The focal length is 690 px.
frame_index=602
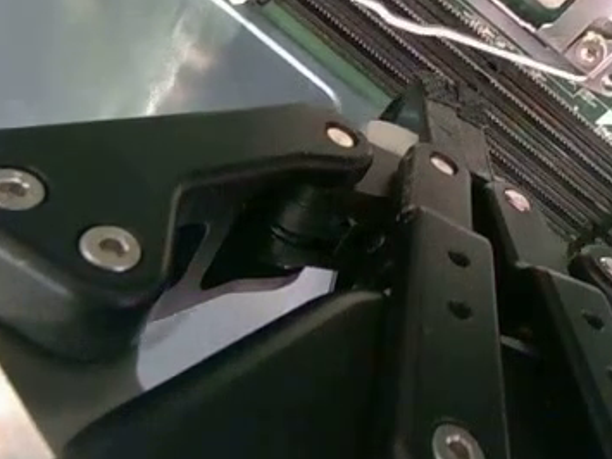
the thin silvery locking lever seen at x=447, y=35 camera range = 203 mm.
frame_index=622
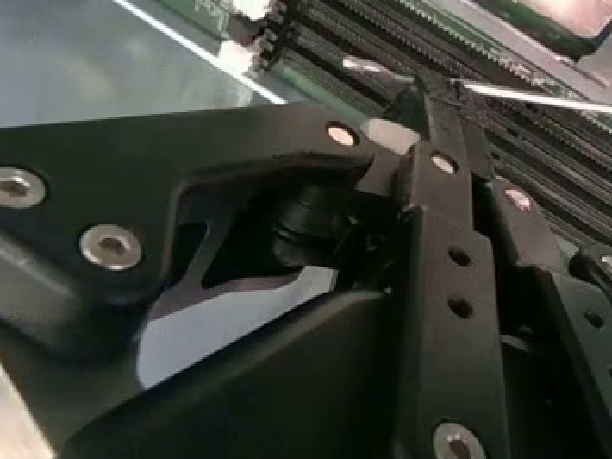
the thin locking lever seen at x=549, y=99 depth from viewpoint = 169 mm.
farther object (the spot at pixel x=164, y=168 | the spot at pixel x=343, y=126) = The spot at pixel x=343, y=126.
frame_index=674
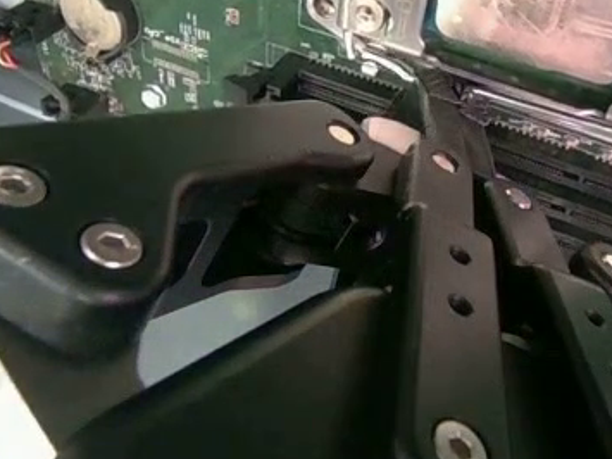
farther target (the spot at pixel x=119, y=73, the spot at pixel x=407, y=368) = The spot at pixel x=119, y=73.
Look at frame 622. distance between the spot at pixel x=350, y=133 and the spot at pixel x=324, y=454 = 59 mm.
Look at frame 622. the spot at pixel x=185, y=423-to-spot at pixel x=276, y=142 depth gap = 36 mm.
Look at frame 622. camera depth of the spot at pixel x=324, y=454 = 67 mm.
